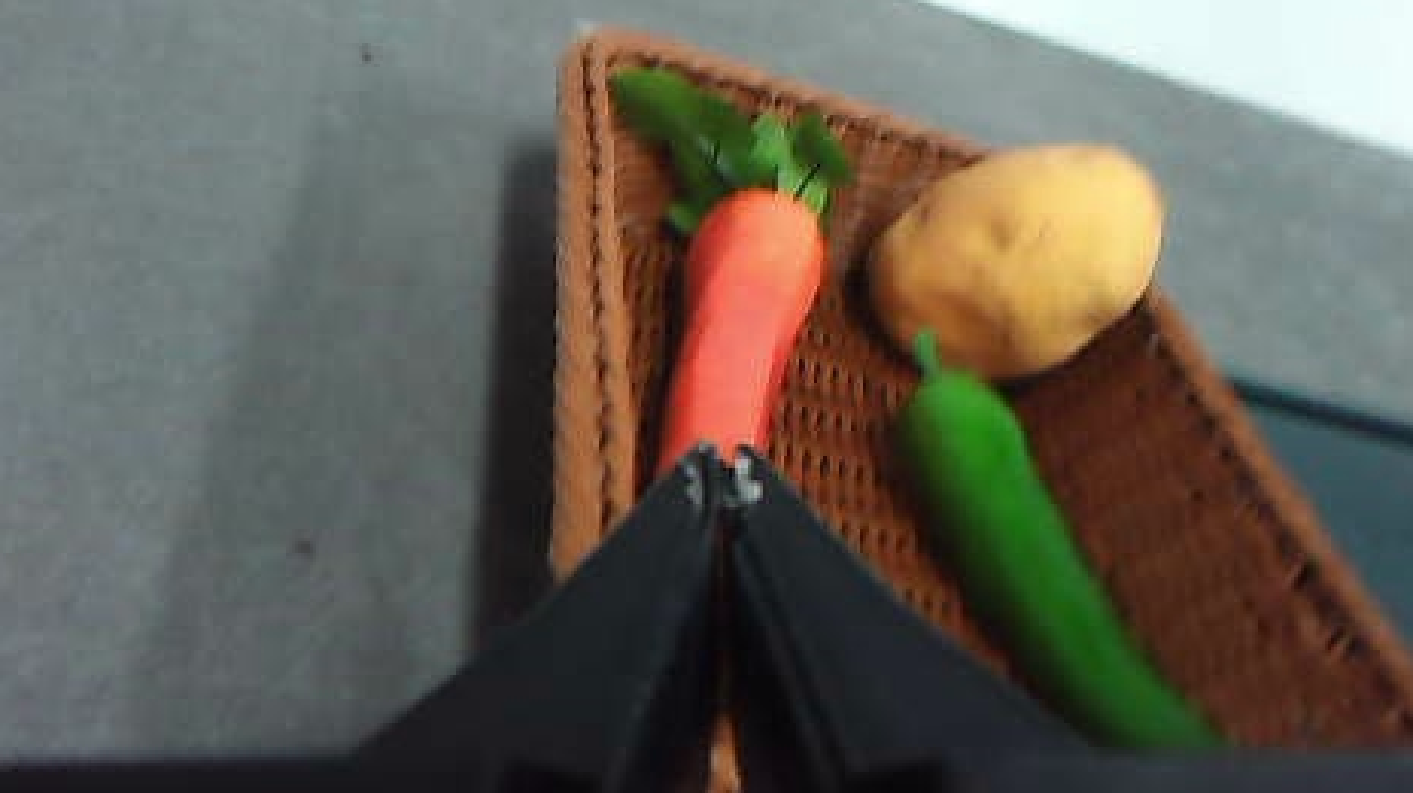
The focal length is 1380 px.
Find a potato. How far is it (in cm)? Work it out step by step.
Location: (1019, 259)
Opposite edges: (882, 329), (1159, 190)
Size in the image = √((1159 − 882)² + (329 − 190)²) = 310 px
True size ≈ 9.2 cm
Depth = focal length × true size ÷ size in the image = 1380 × 9.2 ÷ 310 = 41.0 cm
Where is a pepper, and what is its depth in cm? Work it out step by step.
Location: (1034, 548)
Opposite edges: (971, 602), (1073, 537)
Size in the image = √((1073 − 971)² + (602 − 537)²) = 121 px
True size ≈ 3.0 cm
Depth = focal length × true size ÷ size in the image = 1380 × 3.0 ÷ 121 = 34.2 cm
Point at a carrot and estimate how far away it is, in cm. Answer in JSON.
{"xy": [746, 320], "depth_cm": 35.2}
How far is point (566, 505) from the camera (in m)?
0.242
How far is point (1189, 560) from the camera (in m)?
0.350
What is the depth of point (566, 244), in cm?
31.8
